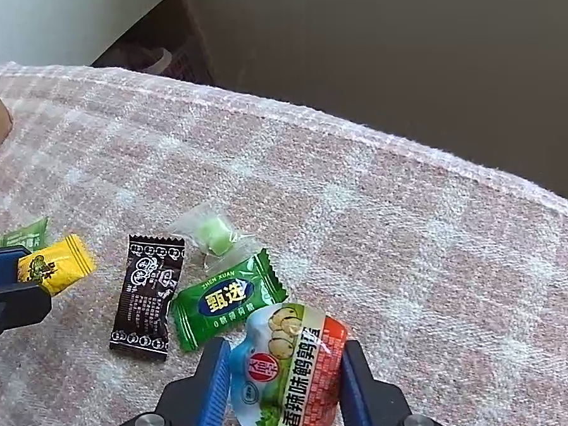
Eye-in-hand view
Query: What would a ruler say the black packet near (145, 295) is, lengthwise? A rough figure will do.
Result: It comes to about 51 mm.
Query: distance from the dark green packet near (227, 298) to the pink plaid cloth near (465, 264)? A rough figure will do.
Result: Around 97 mm, point to point.
